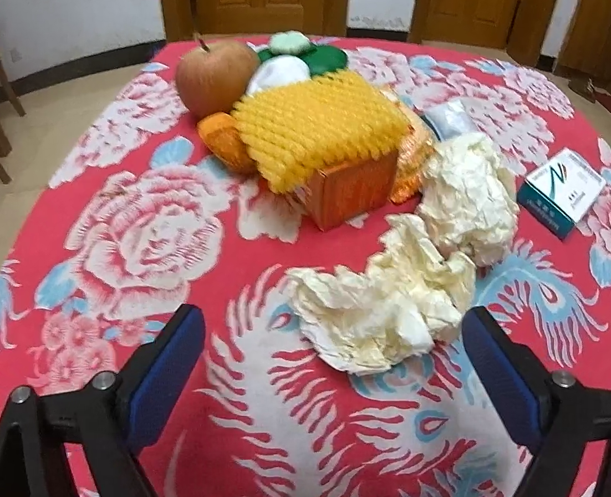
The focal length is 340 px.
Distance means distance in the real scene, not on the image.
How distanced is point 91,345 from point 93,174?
141 mm

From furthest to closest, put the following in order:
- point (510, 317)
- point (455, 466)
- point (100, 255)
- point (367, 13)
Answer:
point (367, 13), point (100, 255), point (510, 317), point (455, 466)

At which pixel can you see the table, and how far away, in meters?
(130,236), 0.189 meters

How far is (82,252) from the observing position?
7.12 inches

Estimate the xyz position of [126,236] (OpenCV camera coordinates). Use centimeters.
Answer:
(-11.1, -0.5, 18.9)

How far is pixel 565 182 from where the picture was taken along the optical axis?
191 millimetres

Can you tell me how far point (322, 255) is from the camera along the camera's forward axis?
0.600 feet

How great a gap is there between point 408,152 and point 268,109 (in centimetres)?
9.1

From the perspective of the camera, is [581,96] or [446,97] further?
[581,96]

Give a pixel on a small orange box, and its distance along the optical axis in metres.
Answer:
(354, 191), 0.178 metres

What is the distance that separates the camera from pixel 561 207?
0.176m

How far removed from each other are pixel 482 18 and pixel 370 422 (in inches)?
97.23

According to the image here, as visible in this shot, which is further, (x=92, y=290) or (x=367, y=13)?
(x=367, y=13)

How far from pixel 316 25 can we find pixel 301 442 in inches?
81.23

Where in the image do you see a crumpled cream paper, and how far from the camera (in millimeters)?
(384, 308), 127 millimeters

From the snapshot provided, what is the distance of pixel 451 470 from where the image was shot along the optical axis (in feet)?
0.376

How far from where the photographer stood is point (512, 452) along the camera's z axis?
0.376 feet

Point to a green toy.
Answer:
[307,55]

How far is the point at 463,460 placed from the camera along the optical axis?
0.116 metres

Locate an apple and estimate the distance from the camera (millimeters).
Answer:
(213, 77), 217 millimeters

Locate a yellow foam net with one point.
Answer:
(319, 125)

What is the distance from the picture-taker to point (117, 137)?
0.823 feet

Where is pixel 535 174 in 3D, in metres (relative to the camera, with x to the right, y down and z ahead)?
(0.162, -0.049, 0.196)
